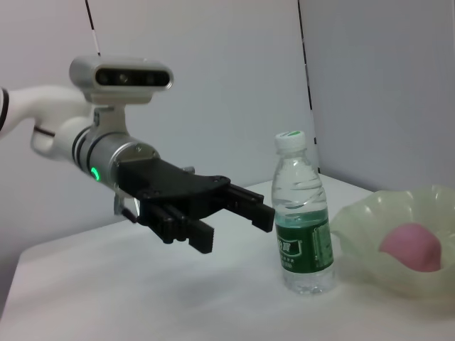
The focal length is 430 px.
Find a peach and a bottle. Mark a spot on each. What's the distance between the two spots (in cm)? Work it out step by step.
Peach: at (412, 245), depth: about 45.8 cm
Bottle: at (302, 227), depth: about 45.3 cm
Gap in the image plane: about 11.8 cm
Depth gap = 45.8 - 45.3 = 0.5 cm
Straight-line distance = sqrt(gap in the image plane^2 + depth gap^2) = sqrt(11.8^2 + 0.5^2) = 11.8 cm
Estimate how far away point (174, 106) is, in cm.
84.3
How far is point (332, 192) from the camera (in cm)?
78.6
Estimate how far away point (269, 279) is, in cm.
52.4
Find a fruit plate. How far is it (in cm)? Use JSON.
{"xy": [370, 221], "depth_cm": 55.1}
